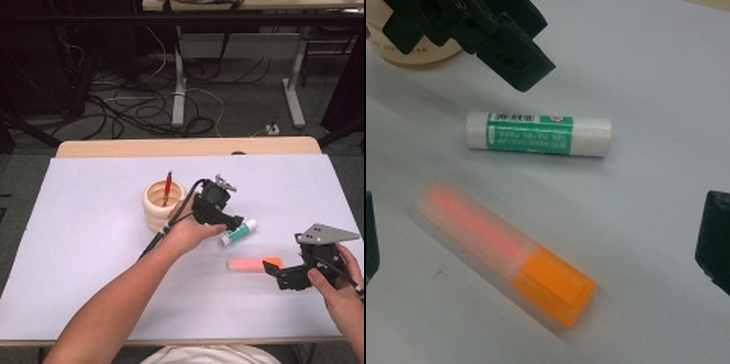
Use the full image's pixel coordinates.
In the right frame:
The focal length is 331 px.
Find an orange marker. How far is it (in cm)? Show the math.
Location: (507, 252)
Edges: (424, 193), (585, 307)
Apparent size = sqrt((585 - 424)^2 + (307 - 193)^2) = 197 px
Physical size: about 11.2 cm
Distance = focal length * physical size / apparent size = 331 * 11.2 / 197 = 18.8 cm
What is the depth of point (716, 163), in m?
0.222
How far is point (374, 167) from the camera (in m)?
0.229
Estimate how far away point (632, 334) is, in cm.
16.2
